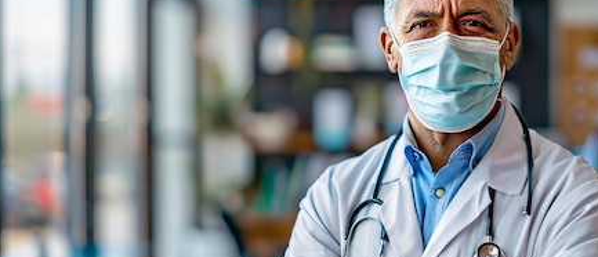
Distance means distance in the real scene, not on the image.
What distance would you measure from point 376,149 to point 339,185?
0.14 metres

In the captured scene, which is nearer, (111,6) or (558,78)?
(111,6)

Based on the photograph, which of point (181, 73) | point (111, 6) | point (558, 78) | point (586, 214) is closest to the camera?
point (586, 214)

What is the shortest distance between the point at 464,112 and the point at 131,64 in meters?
4.07

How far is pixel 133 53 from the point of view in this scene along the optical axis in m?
5.57

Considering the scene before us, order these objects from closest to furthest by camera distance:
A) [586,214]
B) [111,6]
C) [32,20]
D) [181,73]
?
[586,214]
[32,20]
[111,6]
[181,73]

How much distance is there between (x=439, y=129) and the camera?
1.73 m

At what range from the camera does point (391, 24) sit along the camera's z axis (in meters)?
1.76

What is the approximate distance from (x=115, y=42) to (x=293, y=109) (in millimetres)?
2247

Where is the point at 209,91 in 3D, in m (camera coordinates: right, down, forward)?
(-0.65, -0.26, 6.49)

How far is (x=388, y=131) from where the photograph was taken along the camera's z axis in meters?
6.61

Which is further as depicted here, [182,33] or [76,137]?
[182,33]

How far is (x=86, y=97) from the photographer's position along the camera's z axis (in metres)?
4.59

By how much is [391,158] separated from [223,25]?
5.67 m

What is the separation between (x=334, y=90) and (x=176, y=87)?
1320 millimetres

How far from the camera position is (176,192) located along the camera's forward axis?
21.5ft

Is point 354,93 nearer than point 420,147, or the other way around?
point 420,147

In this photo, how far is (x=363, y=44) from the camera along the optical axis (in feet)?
24.0

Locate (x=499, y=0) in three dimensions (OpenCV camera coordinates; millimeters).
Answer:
(376, -240, 1680)

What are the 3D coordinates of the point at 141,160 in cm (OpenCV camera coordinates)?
(-99, 20, 568)

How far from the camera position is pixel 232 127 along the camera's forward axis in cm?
620

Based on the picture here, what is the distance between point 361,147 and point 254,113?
3.13ft

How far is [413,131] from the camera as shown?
1821 millimetres
